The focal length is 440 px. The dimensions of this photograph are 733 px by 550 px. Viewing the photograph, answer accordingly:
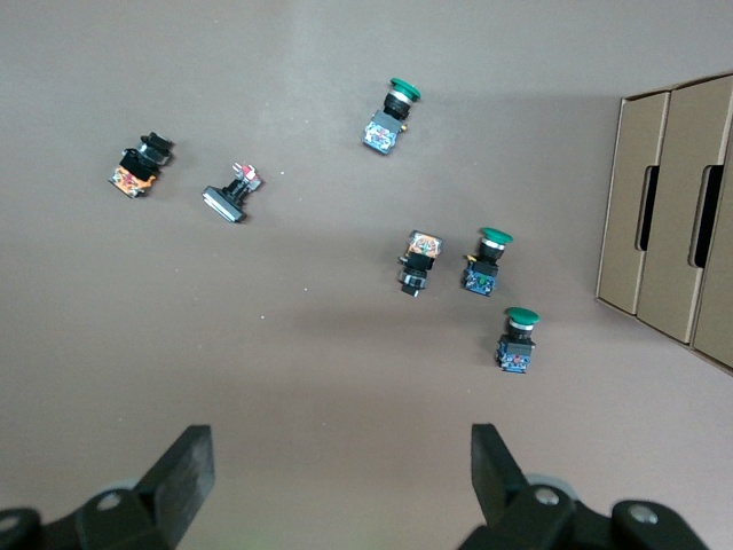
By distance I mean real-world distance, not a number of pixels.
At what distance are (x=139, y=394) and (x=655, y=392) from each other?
70.2cm

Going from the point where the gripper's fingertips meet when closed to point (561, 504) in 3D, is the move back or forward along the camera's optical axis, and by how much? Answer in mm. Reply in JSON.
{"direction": "back", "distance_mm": 64}

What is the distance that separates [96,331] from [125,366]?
0.189 feet

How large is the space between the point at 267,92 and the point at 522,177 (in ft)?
1.04

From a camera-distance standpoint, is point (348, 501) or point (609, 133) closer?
point (609, 133)

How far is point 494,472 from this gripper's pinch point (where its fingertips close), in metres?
0.06

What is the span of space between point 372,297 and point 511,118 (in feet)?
0.89

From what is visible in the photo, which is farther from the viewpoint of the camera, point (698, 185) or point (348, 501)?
point (348, 501)

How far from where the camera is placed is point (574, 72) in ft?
1.67

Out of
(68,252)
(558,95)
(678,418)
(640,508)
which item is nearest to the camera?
(640,508)

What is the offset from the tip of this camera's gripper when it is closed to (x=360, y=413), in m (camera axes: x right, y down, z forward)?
(-0.002, 0.126, 0.439)

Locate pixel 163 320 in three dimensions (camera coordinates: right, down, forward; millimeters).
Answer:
(-267, 56, 571)

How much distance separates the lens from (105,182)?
53.1 cm

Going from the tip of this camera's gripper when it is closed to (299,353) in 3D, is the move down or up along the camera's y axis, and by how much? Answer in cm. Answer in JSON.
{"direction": "down", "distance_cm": 4.1}

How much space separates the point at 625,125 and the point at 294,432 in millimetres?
567

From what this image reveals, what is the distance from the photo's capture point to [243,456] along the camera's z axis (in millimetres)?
616

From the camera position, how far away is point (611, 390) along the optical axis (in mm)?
598

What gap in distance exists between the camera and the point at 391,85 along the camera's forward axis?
510mm

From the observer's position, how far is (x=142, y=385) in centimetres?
59.2

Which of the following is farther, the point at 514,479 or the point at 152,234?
the point at 152,234

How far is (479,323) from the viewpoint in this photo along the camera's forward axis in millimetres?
575

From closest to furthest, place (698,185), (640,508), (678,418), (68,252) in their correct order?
(640,508) → (698,185) → (68,252) → (678,418)

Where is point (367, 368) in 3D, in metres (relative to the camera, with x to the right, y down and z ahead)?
(-0.003, 0.121, 0.588)

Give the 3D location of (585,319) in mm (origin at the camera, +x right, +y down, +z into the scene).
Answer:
(282, 55, 575)

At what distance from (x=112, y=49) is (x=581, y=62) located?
53.5cm

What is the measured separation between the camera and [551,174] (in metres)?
0.53

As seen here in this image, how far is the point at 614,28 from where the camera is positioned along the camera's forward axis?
0.50 metres
